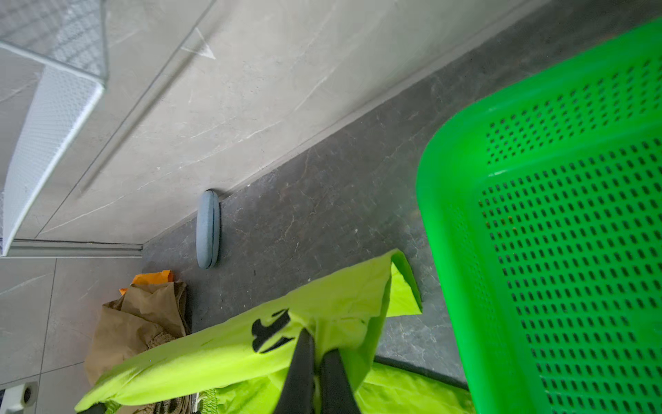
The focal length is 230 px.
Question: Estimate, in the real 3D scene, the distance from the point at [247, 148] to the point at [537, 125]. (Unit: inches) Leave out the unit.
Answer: 15.5

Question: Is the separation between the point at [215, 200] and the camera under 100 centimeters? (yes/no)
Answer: Yes.

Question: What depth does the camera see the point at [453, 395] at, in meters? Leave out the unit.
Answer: 0.248

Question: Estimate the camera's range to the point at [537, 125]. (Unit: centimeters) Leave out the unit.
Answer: 20.3

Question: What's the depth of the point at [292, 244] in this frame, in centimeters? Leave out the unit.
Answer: 40.7

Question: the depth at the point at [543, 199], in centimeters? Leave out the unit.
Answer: 23.2

